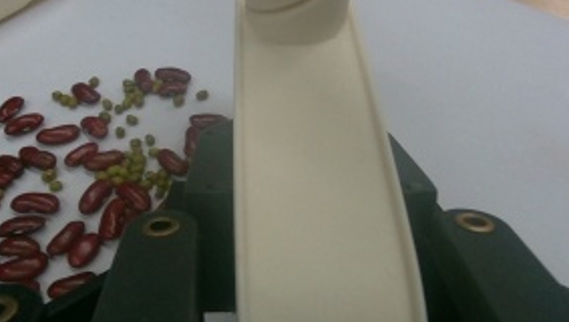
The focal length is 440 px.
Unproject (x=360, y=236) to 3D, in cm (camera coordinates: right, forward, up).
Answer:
(1.2, 7.1, -1.2)

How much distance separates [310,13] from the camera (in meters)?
0.095

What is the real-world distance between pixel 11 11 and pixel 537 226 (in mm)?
273

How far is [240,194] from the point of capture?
0.076 metres

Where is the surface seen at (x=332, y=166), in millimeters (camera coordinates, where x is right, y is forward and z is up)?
(9, 79, -1)

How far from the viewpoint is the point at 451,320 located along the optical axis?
6.9 centimetres

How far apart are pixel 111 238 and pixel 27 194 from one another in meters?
0.039

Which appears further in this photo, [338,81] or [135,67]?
[135,67]

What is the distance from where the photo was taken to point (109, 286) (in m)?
0.060

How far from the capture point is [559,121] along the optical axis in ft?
0.734

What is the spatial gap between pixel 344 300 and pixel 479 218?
0.031m

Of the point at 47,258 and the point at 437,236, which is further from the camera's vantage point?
the point at 47,258

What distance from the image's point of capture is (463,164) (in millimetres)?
197

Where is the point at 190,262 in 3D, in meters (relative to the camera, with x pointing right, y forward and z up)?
(-0.014, 0.065, -0.015)

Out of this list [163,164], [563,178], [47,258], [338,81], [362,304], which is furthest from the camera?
[563,178]

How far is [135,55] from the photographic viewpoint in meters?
0.221

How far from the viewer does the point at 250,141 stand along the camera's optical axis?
0.082 meters

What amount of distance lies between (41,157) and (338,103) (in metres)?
0.135

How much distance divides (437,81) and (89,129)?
0.174 m

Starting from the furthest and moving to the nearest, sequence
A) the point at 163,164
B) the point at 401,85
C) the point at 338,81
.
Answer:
the point at 401,85
the point at 163,164
the point at 338,81

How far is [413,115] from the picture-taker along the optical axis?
0.214 m

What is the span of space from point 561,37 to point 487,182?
0.147 meters

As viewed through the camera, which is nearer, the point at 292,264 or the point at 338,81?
the point at 292,264
